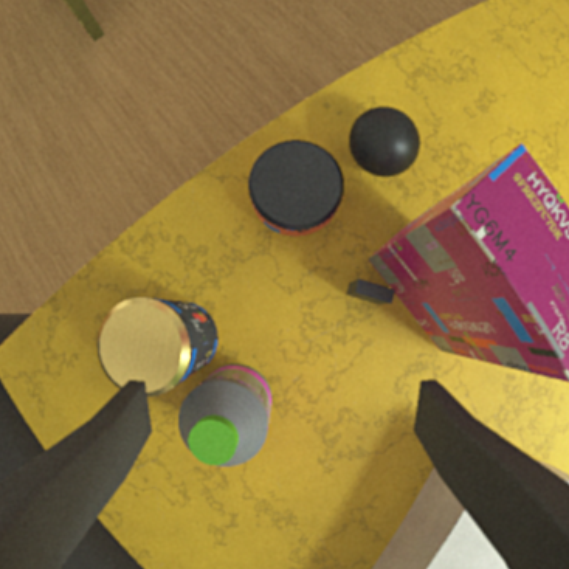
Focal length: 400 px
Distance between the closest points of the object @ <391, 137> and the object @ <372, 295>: 10 cm
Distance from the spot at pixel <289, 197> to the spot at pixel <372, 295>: 11 cm
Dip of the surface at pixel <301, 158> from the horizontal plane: 0 degrees
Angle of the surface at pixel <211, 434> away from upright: 90 degrees
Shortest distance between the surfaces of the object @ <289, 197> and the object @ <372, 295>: 6 cm
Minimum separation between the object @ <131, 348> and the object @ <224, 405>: 1 cm
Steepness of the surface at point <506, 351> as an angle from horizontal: 90 degrees
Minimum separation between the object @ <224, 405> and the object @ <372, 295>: 11 cm
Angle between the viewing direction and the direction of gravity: 4 degrees
